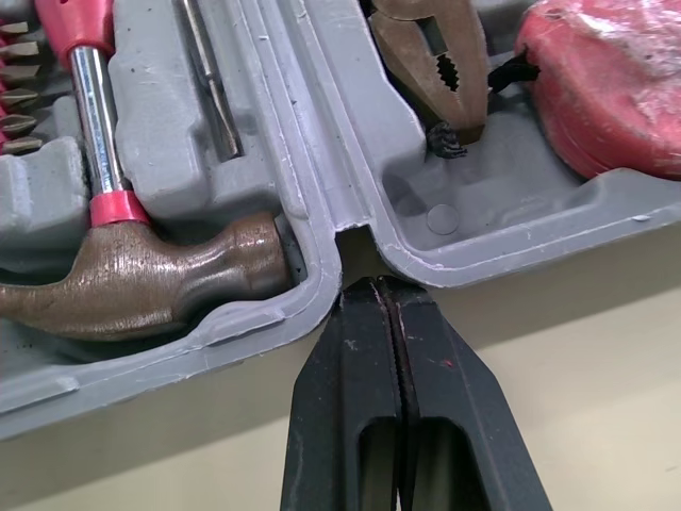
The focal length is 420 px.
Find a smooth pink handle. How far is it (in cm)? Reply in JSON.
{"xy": [75, 23], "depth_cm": 10.9}
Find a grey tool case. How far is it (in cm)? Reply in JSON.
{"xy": [336, 160], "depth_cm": 9.2}
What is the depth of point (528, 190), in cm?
10.5
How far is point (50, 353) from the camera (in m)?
0.09
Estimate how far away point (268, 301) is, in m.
0.08
